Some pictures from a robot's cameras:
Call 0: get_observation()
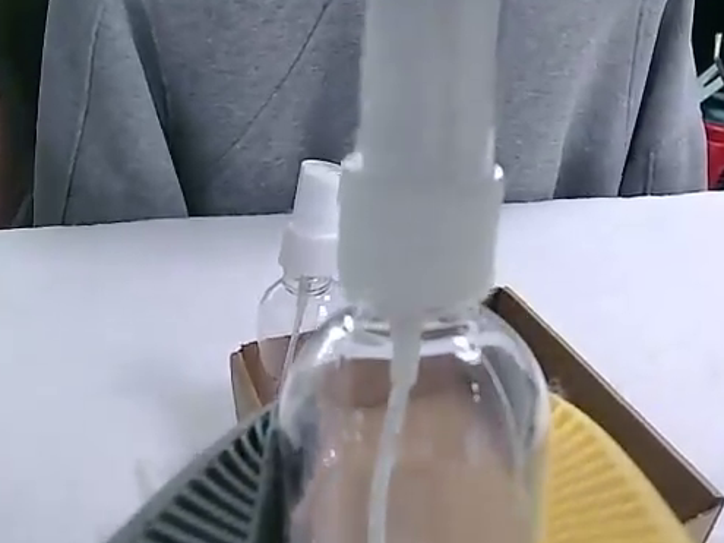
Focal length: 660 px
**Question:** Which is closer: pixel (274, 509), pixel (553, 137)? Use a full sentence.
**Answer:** Looking at pixel (274, 509) and pixel (553, 137), what sits nearer the lens is pixel (274, 509).

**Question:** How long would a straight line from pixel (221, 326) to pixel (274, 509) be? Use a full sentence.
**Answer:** Measured point to point, pixel (221, 326) and pixel (274, 509) are 30.6 cm apart.

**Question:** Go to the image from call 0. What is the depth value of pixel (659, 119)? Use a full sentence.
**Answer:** The z-distance from the camera to pixel (659, 119) is 55.7 cm.

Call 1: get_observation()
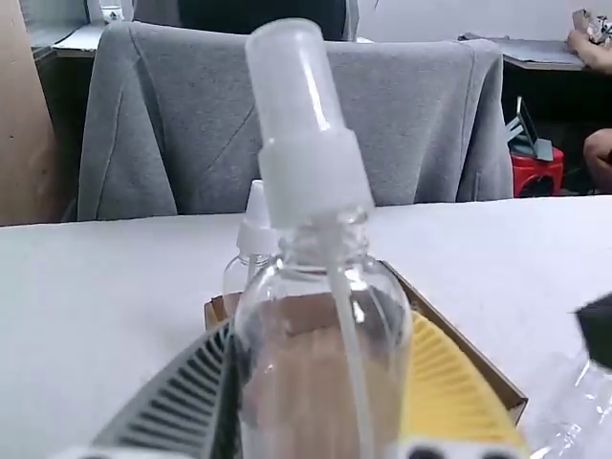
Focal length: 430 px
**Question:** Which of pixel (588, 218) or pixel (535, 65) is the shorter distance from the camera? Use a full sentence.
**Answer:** In the depth comparison of pixel (588, 218) and pixel (535, 65), the closer one is pixel (588, 218).

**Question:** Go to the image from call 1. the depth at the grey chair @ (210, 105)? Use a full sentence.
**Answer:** Looking through the camera, the grey chair @ (210, 105) is about 47.9 cm away.

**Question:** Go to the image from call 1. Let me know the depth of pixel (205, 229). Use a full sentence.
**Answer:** The distance between the lens and pixel (205, 229) is 41.6 cm.

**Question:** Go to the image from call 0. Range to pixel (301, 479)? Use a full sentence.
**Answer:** The estimated depth of pixel (301, 479) from the camera is 9.3 cm.

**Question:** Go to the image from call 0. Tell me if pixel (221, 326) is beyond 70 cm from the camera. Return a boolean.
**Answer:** False

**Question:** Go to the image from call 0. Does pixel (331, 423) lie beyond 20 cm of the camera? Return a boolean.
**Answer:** False

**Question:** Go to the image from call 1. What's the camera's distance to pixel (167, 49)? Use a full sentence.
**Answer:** The camera is separated from pixel (167, 49) by 44.9 cm.

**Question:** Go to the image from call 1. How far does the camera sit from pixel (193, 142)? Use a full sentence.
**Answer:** Along the camera's viewing axis, pixel (193, 142) is 50.1 cm out.

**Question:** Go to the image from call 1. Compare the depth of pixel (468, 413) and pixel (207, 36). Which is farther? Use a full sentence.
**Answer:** Comparing pixel (468, 413) with pixel (207, 36), the object at greater depth is pixel (207, 36).

